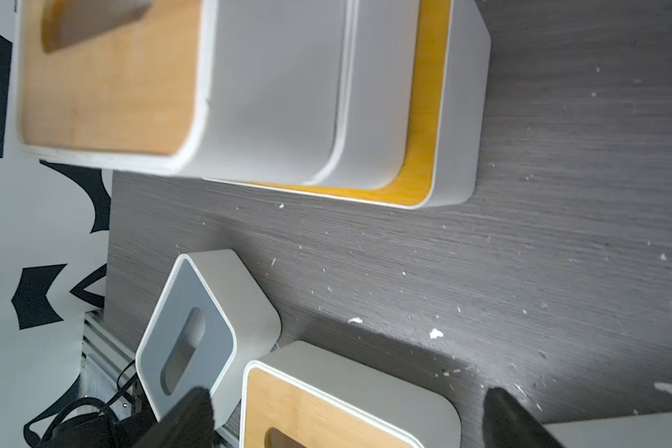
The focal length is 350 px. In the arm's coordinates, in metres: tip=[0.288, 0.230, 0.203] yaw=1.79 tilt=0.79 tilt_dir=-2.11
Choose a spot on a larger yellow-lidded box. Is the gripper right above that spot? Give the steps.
Larger yellow-lidded box: pixel (433, 65)
Where the gripper would land: (512, 292)
Error right in the picture: about -0.016 m
Error up in the picture: about 0.122 m
Picture right, in the arm's axes = (cos(yaw), sin(yaw)) = (cos(1.79), sin(1.79)) = (-0.217, 0.976)
Picture up, in the arm's axes = (-sin(yaw), cos(yaw)) = (-0.976, -0.217)
Move = error right * picture right + error up * picture up = -0.016 * (-0.217, 0.976) + 0.122 * (-0.976, -0.217) = (-0.116, -0.042) m
Goal = tip + move = (0.288, 0.230) + (-0.116, -0.042) = (0.172, 0.188) m
Distance to move = sqrt((-0.116)^2 + (-0.042)^2) = 0.123 m
Lined up (within 0.02 m)? 0.123 >= 0.02, so no
